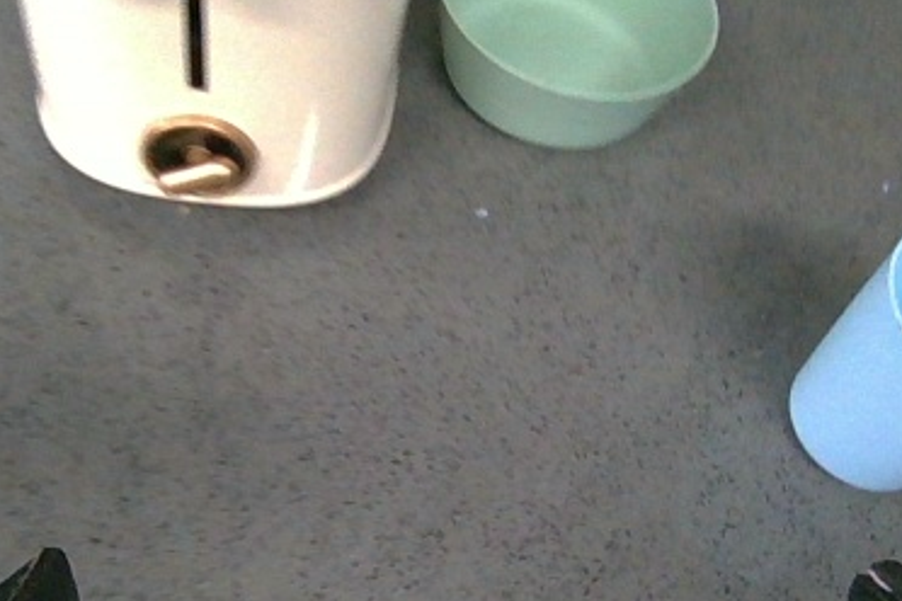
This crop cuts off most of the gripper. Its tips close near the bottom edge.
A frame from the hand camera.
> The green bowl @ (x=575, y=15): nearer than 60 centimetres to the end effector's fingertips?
Yes
